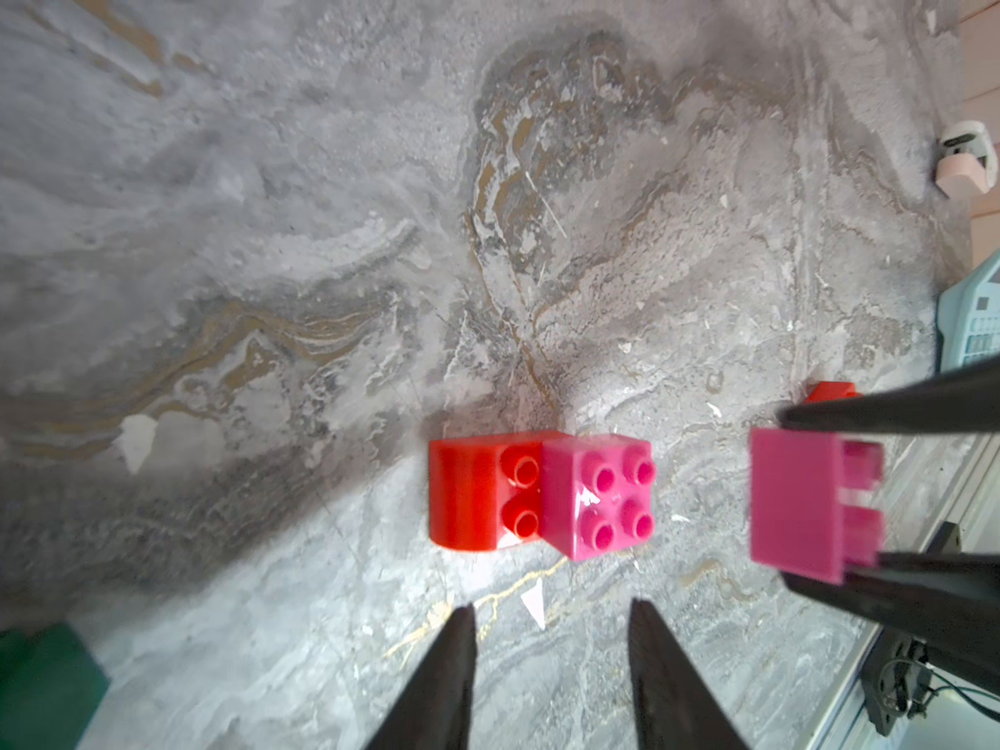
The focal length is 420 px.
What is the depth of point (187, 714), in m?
0.108
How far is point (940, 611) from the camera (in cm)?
8.5
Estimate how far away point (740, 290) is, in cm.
22.2
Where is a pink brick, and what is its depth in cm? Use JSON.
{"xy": [599, 472], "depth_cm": 12.3}
